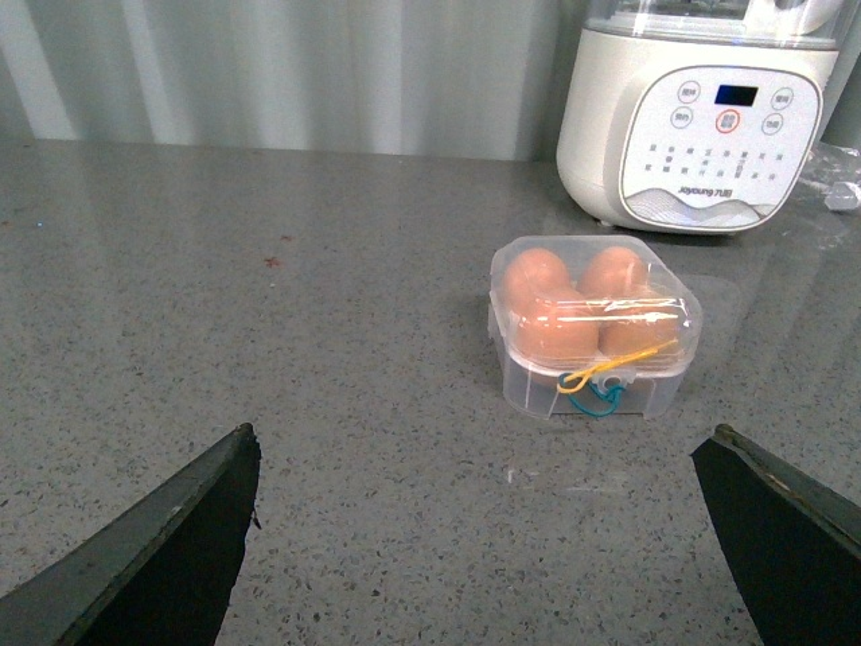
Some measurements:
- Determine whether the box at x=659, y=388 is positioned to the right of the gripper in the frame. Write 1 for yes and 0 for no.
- 1
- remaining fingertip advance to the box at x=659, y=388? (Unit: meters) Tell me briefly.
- About 0.144 m, forward only.
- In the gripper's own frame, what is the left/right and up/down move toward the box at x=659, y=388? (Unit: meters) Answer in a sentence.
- The gripper should go 0.108 m to the right and 0.092 m down.
